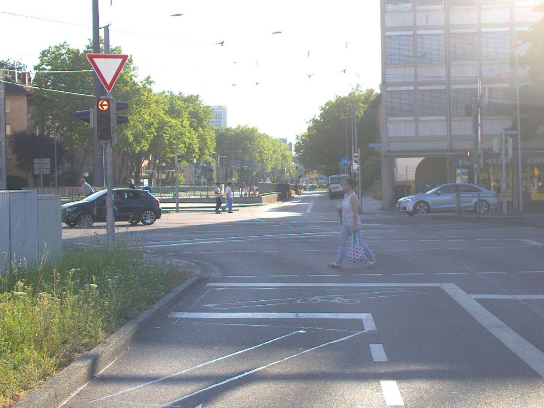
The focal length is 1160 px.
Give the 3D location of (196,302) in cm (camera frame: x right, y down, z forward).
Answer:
(-96, 125, 1490)

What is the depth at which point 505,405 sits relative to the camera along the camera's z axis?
8.14 m

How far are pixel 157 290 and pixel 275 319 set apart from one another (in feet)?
5.88

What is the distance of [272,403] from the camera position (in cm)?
815

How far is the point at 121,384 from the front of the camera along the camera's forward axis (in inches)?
353

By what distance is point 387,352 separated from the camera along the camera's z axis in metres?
10.7

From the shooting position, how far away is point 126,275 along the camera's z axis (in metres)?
14.8

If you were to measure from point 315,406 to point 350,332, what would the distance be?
4.04 m

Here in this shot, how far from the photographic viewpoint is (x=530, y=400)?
8.37 metres

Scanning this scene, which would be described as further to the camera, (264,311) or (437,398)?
(264,311)

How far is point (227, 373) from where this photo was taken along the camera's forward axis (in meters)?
9.46

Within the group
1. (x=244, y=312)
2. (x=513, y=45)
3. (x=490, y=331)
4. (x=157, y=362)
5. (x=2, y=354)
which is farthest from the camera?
(x=513, y=45)

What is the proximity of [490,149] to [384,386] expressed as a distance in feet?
171

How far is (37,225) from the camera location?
15.3 m

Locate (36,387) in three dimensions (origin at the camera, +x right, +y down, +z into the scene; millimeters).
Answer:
(-1631, 1260, 8067)

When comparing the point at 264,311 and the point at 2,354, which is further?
the point at 264,311

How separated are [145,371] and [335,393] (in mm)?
1808

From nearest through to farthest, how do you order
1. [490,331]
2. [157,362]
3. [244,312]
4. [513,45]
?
[157,362] → [490,331] → [244,312] → [513,45]

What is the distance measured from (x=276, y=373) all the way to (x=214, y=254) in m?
15.5

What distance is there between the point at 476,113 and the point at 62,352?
5767 centimetres

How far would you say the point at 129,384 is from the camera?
29.4 ft

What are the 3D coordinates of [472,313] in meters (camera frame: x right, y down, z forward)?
(2.35, 1.28, 13.62)

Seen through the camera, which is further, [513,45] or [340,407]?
[513,45]
